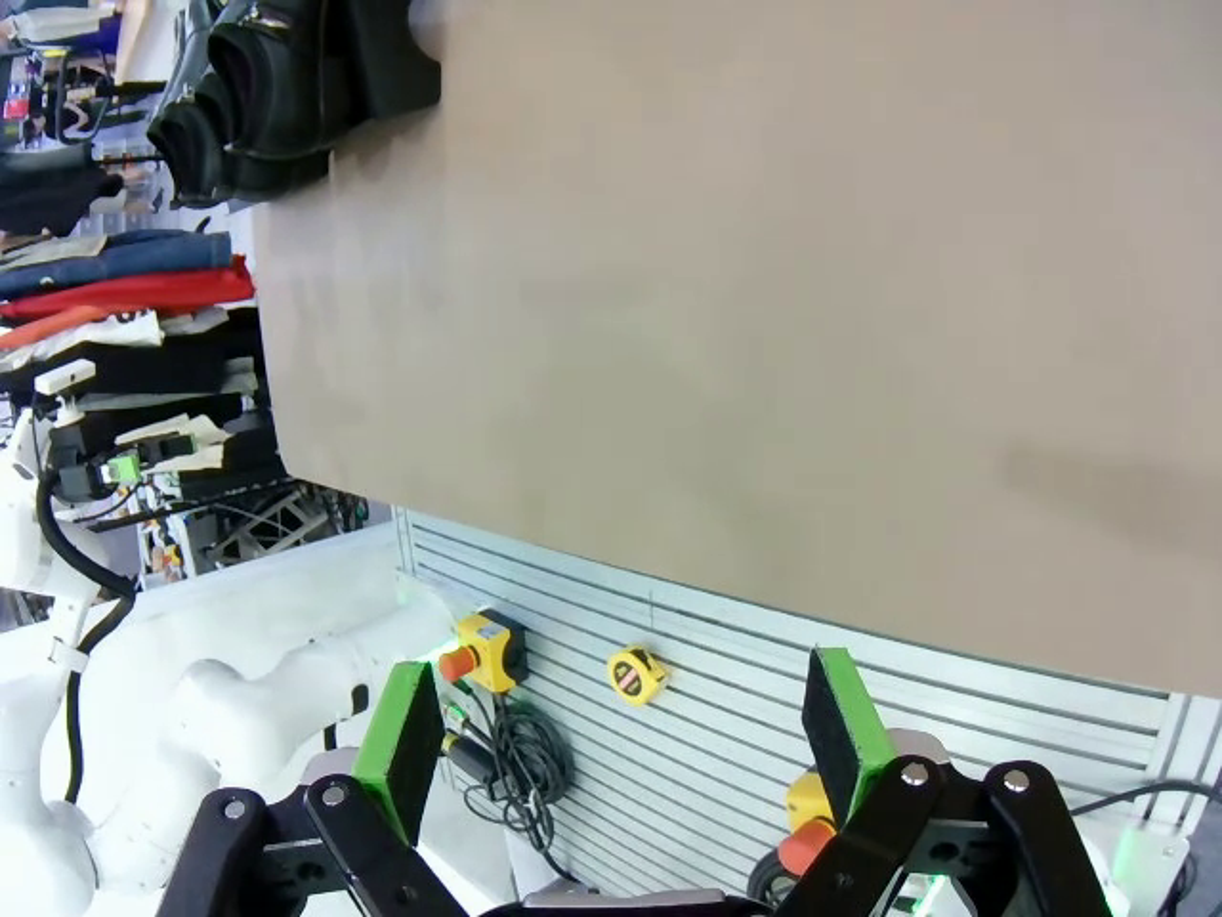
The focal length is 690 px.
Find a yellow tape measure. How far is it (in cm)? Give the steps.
Pixel: (638, 677)
Opposite edges: (614, 653), (654, 694)
Apparent span = sqrt((654 - 614)^2 + (694 - 653)^2) = 57 px
Actual span ≈ 6.0 cm
Distance from the camera = focal length * actual span / apparent span = 690 * 6.0 / 57 = 72.6 cm
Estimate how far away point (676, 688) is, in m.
0.678
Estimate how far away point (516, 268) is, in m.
0.497
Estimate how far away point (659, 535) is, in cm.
45.6
